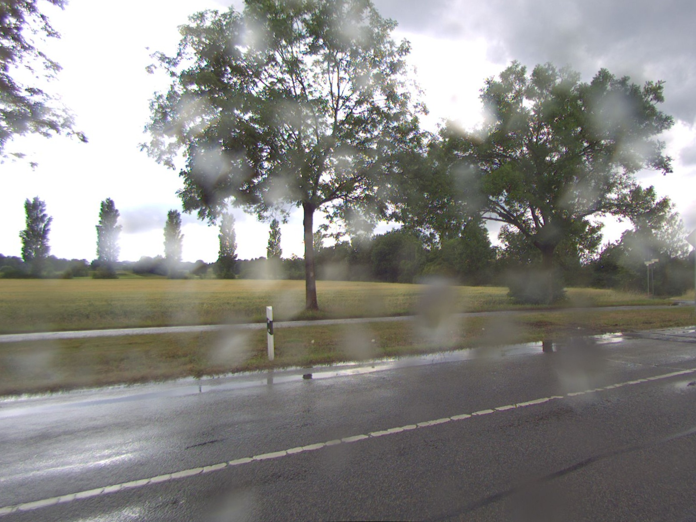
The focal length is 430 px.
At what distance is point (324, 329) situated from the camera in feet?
38.3

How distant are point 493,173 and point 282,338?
1359 cm

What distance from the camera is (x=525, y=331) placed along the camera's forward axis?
10.6 metres

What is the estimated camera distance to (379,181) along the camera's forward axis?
15710 mm

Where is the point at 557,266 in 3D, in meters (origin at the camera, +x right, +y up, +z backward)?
(33.89, -0.88, -67.52)

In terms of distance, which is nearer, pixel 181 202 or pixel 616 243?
pixel 181 202

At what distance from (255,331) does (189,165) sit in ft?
19.5

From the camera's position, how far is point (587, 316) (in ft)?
48.8

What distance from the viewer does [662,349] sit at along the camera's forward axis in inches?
313

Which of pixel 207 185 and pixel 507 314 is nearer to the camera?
pixel 207 185

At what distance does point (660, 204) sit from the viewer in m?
23.9

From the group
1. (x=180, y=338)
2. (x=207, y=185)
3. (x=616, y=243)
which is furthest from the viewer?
(x=616, y=243)

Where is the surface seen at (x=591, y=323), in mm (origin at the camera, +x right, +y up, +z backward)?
(7824, -1931, -13302)

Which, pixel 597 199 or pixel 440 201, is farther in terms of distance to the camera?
pixel 597 199

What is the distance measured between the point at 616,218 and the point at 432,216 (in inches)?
566

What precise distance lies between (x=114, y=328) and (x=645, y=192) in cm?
2521

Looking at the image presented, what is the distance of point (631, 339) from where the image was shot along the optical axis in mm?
9350

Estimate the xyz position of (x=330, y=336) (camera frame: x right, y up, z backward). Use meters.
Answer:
(-0.42, -1.76, -10.49)

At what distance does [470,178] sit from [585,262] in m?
55.3

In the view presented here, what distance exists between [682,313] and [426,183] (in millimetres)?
11216

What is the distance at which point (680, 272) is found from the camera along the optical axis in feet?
183

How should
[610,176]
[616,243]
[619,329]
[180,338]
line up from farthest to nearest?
1. [616,243]
2. [610,176]
3. [619,329]
4. [180,338]

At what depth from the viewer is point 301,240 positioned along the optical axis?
58.2 feet
